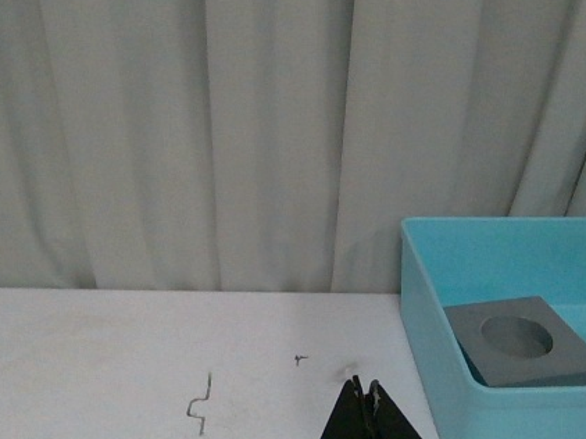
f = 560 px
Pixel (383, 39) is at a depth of 18 inches.
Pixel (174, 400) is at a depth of 18 inches.
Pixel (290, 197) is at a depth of 21 inches.
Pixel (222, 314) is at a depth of 22 inches.
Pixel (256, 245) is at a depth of 22 inches.
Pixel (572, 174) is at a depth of 21 inches.
